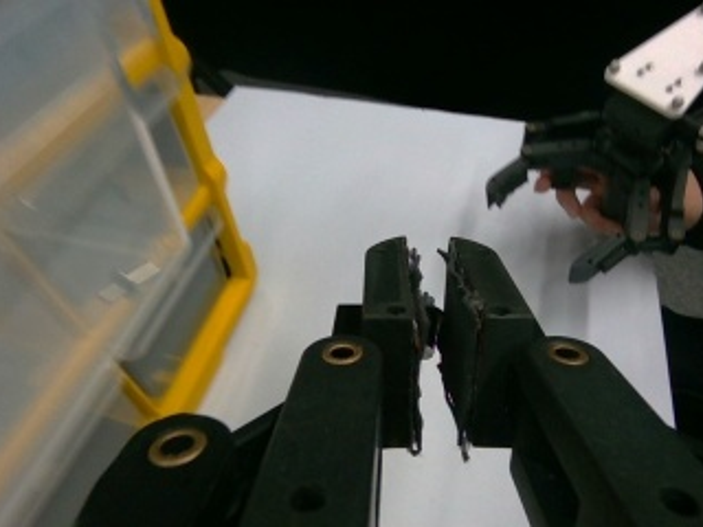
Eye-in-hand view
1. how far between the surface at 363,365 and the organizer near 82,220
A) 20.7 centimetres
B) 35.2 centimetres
A
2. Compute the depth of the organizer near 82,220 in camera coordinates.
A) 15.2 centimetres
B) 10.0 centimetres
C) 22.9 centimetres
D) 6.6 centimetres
C
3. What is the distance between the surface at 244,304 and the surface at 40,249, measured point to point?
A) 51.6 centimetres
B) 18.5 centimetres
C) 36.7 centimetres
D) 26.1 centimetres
B
